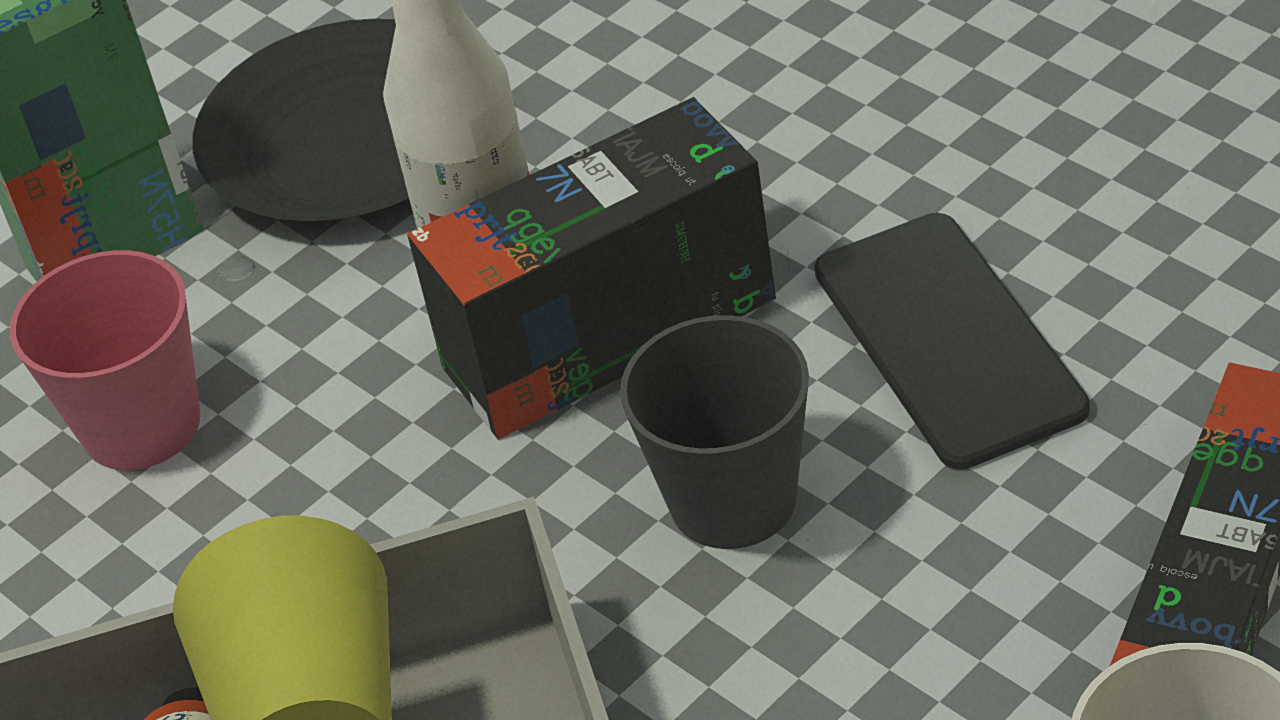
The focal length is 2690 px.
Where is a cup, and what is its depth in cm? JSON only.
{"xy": [105, 333], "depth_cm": 133.7}
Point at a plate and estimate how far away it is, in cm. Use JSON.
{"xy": [305, 126], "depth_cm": 148.0}
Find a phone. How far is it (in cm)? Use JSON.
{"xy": [951, 341], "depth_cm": 129.7}
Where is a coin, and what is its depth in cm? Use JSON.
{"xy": [236, 268], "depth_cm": 141.0}
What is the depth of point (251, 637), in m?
1.072
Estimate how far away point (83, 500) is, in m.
1.310
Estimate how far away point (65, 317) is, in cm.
132.1
